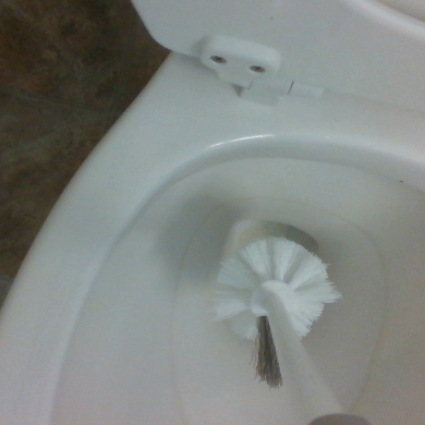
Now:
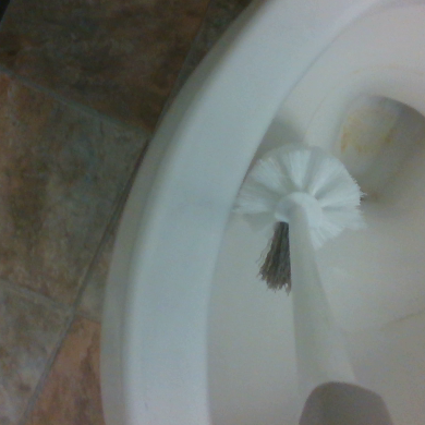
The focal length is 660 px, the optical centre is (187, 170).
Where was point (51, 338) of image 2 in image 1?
out of view
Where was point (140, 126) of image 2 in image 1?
hidden
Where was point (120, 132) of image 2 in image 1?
hidden
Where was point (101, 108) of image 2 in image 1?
[13, 272]
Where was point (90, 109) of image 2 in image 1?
[2, 275]
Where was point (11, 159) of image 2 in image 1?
out of view
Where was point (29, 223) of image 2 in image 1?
out of view
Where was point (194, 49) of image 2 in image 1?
hidden
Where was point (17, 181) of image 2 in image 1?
out of view
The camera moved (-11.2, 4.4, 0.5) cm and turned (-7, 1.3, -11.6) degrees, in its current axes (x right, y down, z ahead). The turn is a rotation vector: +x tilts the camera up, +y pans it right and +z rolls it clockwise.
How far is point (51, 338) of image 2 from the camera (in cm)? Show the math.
In image 1: out of view, so can't triangulate
Depth: about 65.7 cm
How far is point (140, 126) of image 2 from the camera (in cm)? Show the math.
In image 1: hidden, so can't triangulate
Depth: about 66.2 cm
